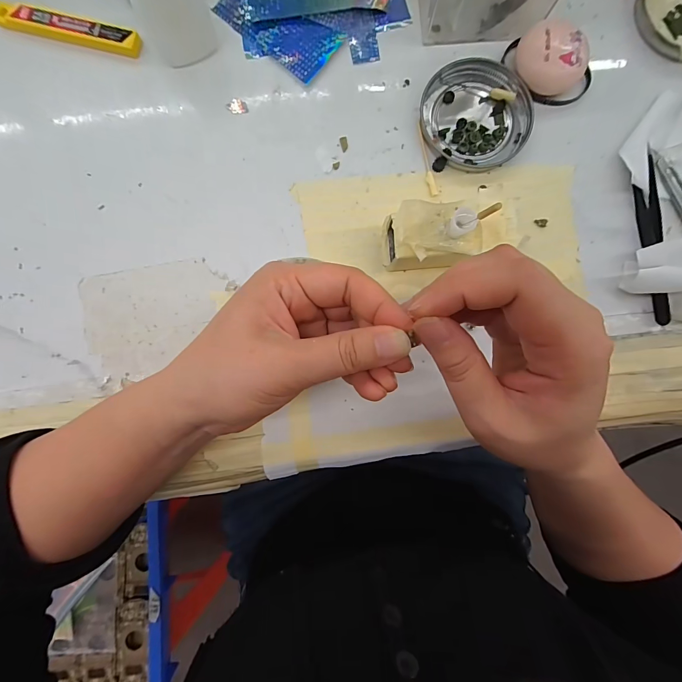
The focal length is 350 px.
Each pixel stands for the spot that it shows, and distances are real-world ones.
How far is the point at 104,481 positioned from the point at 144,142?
9.02 inches

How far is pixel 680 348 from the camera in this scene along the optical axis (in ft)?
0.801

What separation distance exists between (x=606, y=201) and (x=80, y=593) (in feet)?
2.486

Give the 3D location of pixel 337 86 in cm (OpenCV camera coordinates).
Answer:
(-0.3, -18.7, 25.4)

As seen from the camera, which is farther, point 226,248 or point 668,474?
point 668,474

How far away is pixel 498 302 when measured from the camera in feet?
0.421

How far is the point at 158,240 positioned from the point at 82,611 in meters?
0.566

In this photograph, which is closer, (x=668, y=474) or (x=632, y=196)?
(x=632, y=196)

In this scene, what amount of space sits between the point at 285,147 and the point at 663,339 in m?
0.305

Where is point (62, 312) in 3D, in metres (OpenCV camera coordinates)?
(-0.196, -0.020, 0.243)

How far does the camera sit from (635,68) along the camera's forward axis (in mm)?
256

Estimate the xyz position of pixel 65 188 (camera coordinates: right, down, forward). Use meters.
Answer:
(-0.197, -0.109, 0.247)

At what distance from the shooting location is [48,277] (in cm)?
24.5

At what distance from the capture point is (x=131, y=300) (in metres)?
0.245

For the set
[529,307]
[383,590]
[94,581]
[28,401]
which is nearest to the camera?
[529,307]

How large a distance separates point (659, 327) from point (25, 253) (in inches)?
17.99

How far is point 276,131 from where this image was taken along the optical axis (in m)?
0.253

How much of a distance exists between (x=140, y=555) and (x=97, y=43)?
1.947ft

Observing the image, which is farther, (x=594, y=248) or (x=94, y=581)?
(x=94, y=581)

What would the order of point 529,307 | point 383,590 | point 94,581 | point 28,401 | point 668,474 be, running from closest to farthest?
point 529,307 < point 383,590 < point 28,401 < point 94,581 < point 668,474

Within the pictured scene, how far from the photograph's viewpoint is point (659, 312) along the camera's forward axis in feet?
0.807

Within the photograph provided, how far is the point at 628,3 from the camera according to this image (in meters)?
0.260

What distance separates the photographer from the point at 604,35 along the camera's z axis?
0.260 m
